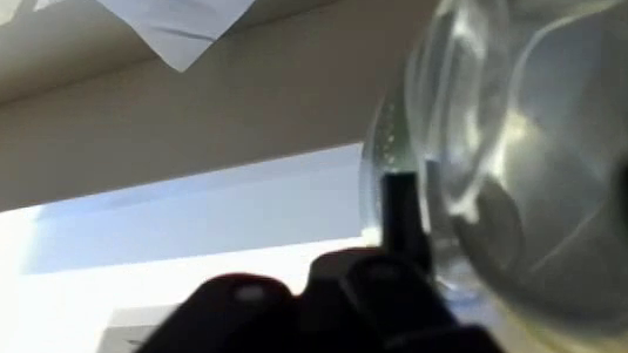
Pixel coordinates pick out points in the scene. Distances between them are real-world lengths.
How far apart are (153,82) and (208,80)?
5.5cm

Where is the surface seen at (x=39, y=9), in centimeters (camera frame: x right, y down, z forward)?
(-17.2, -10.6, 55.5)

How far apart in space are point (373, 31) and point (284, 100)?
6.1cm

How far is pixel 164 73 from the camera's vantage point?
551 millimetres

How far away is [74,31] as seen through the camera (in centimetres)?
56.6

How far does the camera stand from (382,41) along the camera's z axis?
17.19 inches

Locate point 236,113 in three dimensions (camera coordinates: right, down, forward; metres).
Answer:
(-0.042, -0.036, 0.483)

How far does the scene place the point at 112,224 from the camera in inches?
22.56

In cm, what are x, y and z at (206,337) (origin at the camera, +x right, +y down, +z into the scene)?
(-1.3, 2.0, 11.0)

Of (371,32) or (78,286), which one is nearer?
(371,32)

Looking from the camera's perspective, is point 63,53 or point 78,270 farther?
point 78,270

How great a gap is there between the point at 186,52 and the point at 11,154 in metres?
0.217

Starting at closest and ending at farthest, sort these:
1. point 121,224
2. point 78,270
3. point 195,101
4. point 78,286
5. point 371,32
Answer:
point 371,32
point 195,101
point 121,224
point 78,270
point 78,286

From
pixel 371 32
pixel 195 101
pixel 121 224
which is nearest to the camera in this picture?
pixel 371 32

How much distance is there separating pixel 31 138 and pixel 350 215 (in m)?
0.262

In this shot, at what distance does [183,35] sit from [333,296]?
35.5cm

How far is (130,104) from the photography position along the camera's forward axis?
1.828 ft

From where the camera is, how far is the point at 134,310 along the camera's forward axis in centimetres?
79.1

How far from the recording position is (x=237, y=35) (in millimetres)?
521

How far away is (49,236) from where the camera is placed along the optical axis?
0.618 metres

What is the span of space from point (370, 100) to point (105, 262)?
306 mm

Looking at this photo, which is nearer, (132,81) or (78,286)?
(132,81)

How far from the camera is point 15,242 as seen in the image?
651 millimetres
